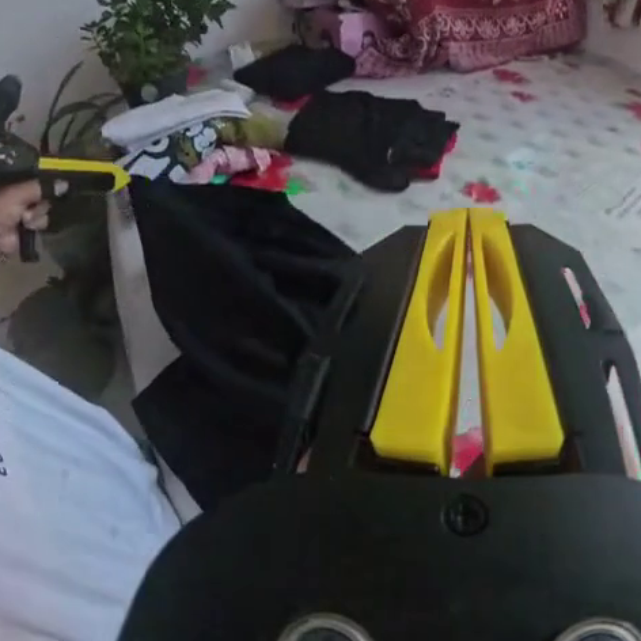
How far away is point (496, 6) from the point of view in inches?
41.40

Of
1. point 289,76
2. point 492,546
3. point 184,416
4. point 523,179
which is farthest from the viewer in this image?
point 289,76

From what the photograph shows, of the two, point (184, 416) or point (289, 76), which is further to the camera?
point (289, 76)

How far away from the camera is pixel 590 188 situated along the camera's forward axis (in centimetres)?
71.3

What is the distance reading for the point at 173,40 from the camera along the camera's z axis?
2.915ft

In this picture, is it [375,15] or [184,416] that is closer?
[184,416]

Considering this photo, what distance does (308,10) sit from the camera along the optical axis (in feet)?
3.829

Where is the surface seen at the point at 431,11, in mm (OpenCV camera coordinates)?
(305, -1026, 973)

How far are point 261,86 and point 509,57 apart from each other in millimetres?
1039

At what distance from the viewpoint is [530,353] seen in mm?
68

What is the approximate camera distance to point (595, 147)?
31.61 inches

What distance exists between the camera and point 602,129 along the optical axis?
85.2 centimetres

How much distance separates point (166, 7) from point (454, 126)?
2.903 feet

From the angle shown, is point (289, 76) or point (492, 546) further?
point (289, 76)

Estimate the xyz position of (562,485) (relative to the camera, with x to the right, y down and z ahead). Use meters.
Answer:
(0.032, 0.026, 0.047)

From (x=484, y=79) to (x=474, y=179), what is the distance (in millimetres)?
681

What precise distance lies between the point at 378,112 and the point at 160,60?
618 millimetres

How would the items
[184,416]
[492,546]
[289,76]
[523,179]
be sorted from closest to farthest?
[492,546] → [184,416] → [523,179] → [289,76]

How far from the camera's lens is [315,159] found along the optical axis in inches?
34.43

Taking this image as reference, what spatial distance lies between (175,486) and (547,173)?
3.186 feet

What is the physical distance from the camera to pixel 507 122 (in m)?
0.914

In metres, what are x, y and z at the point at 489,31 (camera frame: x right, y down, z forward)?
(0.600, -1.124, 1.108)

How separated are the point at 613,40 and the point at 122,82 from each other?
6.646ft
